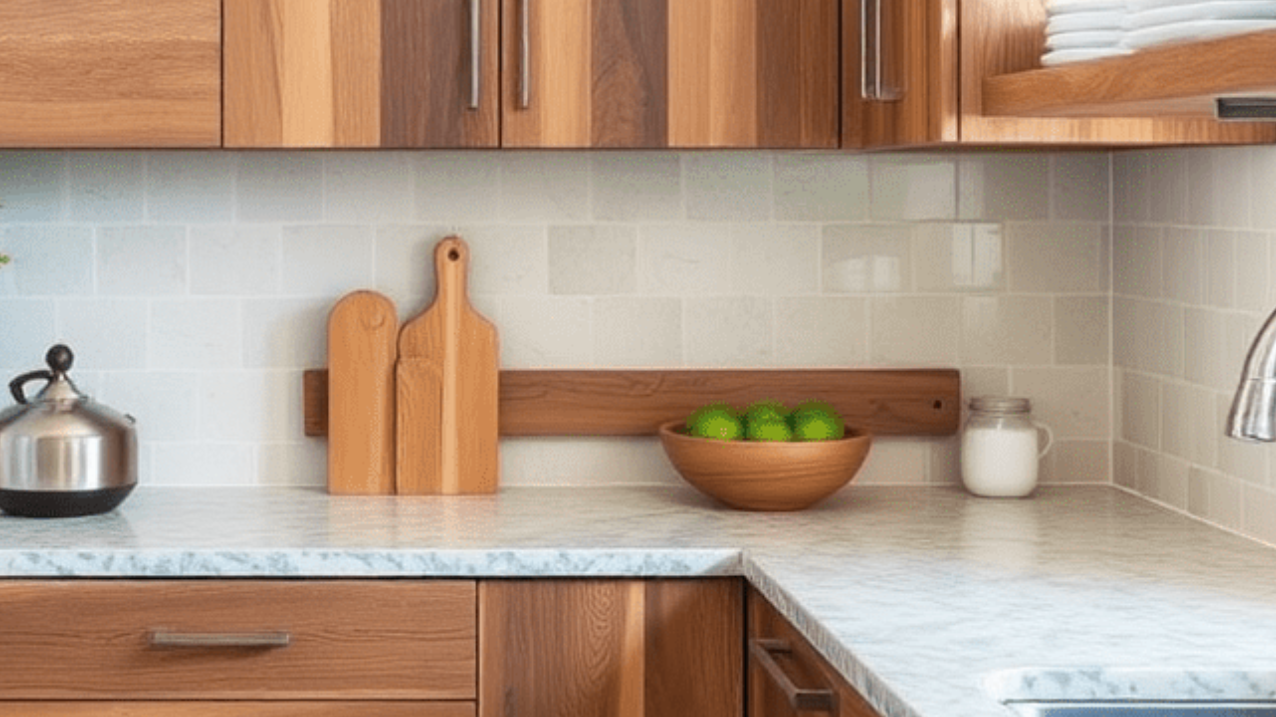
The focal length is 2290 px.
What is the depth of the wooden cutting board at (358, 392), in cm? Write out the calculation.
Opposite edges: (363, 290), (360, 494)
Physical size ≈ 31.3 cm
Size in the image = √((363 − 360)² + (494 − 290)²) = 204 px
Distance = focal length × physical size / size in the image = 2290 × 31.3 / 204 = 351.4 cm
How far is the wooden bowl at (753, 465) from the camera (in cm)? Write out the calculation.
Opposite edges: (660, 441), (872, 447)
Physical size ≈ 29.9 cm
Size in the image = √((872 − 660)² + (447 − 441)²) = 212 px
Distance = focal length × physical size / size in the image = 2290 × 29.9 / 212 = 323.0 cm
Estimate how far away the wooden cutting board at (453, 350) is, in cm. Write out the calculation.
Opposite edges: (447, 236), (447, 494)
Physical size ≈ 39.5 cm
Size in the image = 494 − 236 = 258 px
Distance = focal length × physical size / size in the image = 2290 × 39.5 / 258 = 350.6 cm
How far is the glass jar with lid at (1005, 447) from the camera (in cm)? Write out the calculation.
Opposite edges: (1005, 396), (1005, 498)
Physical size ≈ 15.3 cm
Size in the image = 498 − 396 = 102 px
Distance = focal length × physical size / size in the image = 2290 × 15.3 / 102 = 343.5 cm
